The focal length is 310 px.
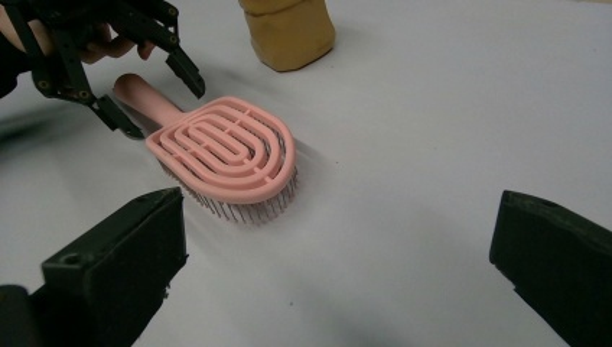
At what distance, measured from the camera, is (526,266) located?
7.9 cm

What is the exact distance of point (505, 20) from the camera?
0.30 meters

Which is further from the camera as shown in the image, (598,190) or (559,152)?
(559,152)

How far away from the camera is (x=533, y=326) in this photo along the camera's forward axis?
0.13m

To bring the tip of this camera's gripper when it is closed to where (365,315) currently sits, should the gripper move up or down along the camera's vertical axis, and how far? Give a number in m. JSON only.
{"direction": "down", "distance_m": 0.060}

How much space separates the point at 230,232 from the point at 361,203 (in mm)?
83

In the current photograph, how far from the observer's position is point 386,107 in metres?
0.24

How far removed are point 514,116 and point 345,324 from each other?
17.6cm

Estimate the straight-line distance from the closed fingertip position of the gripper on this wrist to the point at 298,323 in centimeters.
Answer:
7.7

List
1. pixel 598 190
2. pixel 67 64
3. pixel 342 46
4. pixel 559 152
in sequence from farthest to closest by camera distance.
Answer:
pixel 342 46
pixel 67 64
pixel 559 152
pixel 598 190

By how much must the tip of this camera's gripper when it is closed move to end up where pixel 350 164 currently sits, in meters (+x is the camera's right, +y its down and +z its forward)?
(0.021, -0.013, 0.100)

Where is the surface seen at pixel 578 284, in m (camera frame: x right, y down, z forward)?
(0.059, 0.024, 0.067)

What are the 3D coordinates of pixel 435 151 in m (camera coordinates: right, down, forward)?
(0.085, -0.015, 0.205)

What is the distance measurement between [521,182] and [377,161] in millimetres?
82

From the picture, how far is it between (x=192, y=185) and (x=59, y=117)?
283 mm

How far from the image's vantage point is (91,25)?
23.8 cm

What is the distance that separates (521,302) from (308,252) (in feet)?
0.33

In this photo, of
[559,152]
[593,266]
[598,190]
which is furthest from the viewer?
[559,152]

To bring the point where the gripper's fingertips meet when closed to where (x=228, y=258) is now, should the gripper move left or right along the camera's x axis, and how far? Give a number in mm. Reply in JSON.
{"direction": "left", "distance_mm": 54}

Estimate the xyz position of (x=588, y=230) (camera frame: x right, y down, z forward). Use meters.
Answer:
(0.060, 0.012, 0.066)

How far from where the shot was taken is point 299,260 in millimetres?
173

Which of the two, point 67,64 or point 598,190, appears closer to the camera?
point 598,190

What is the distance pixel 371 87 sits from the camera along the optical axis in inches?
10.50

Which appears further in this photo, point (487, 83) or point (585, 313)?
point (487, 83)

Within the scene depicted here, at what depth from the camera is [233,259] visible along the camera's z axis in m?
0.18

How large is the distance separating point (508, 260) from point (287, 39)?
0.26 metres

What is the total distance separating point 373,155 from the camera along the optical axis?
214 mm
